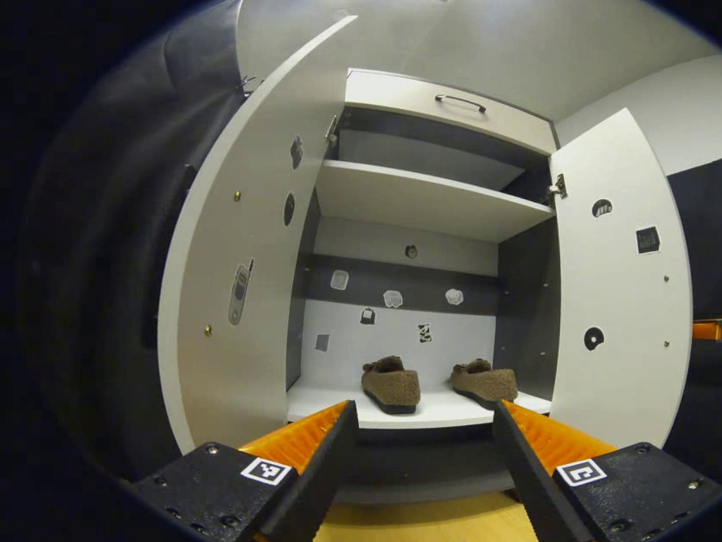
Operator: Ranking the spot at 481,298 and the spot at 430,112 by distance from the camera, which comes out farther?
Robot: the spot at 481,298
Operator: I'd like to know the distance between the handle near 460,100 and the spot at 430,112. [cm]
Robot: ~11.3 cm
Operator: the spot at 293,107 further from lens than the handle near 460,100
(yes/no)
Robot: no
